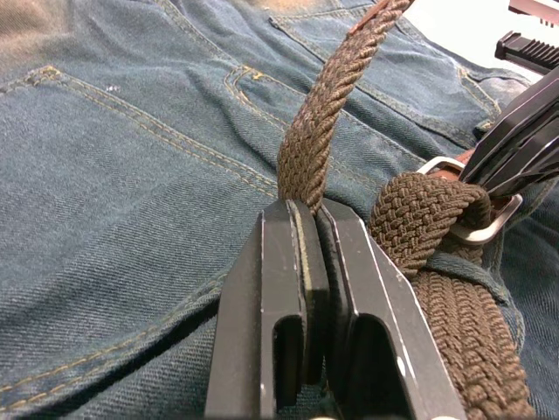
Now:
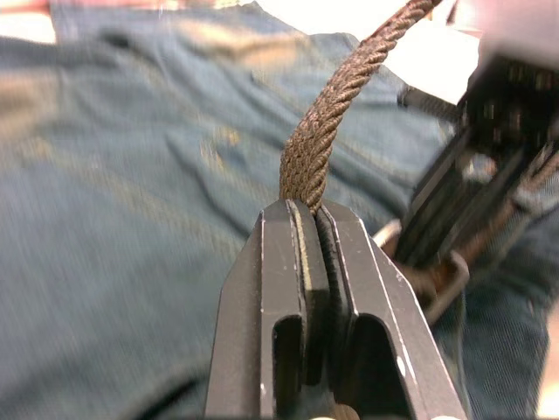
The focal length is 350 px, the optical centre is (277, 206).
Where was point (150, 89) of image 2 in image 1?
[166, 20]
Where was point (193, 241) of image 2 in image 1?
[219, 169]
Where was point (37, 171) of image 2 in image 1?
[48, 91]
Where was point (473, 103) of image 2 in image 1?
moved
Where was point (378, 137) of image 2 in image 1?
[403, 87]
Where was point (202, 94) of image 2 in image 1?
[220, 30]
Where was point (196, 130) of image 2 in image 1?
[217, 64]
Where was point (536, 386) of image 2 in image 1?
out of view
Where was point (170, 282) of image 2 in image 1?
[197, 207]
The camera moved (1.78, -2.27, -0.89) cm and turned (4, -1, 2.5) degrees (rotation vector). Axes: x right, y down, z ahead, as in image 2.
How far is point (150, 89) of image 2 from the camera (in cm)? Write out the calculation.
Same point in image 1: (166, 20)
Lens distortion: small
With the camera's turn undone = (166, 20) rotated by (-4, 1, -2.5) degrees = (169, 56)
Shift in y = 56 − 89 = -33 px
Pixels from centre = 56 − 206 = -150 px
Depth = (focal length × move down − pixels from centre × move ahead) ÷ shift = (350 × (-2.27) − (-150) × (-0.89)) ÷ (-33) = (-794.5 − 133.5) ÷ (-33) = -928 ÷ (-33) = 28.1 cm
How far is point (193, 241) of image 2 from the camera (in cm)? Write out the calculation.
Same point in image 1: (219, 169)
Lens distortion: small
With the camera's turn undone = (219, 169) rotated by (-4, 1, -2.5) degrees = (224, 196)
Shift in y = 196 − 241 = -45 px
Pixels from centre = 196 − 206 = -10 px
Depth = (focal length × move down − pixels from centre × move ahead) ÷ shift = (350 × (-2.27) − (-10) × (-0.89)) ÷ (-45) = (-794.5 − 8.9) ÷ (-45) = -803.4 ÷ (-45) = 17.9 cm
